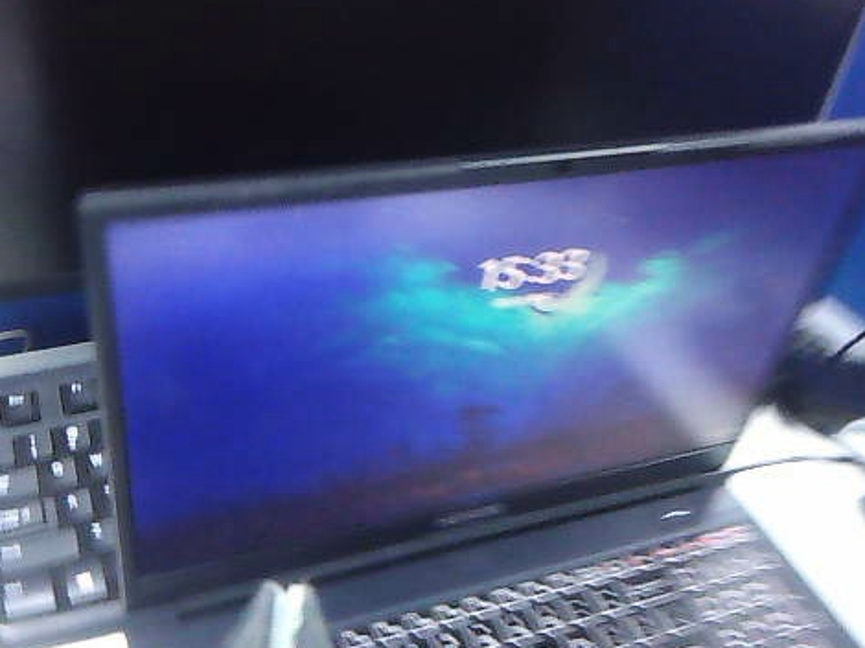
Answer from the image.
Seen from the wrist camera, the lid at 483,350 is offset from the fingertips by sixty millimetres right.
Measured sideways from the fingers, the position of the separate black keyboard at 41,497 is one hundred sixty-three millimetres left.
The forward distance from the fingertips along the gripper's pointing direction to the separate black keyboard at 41,497 is two hundred fifty-seven millimetres.
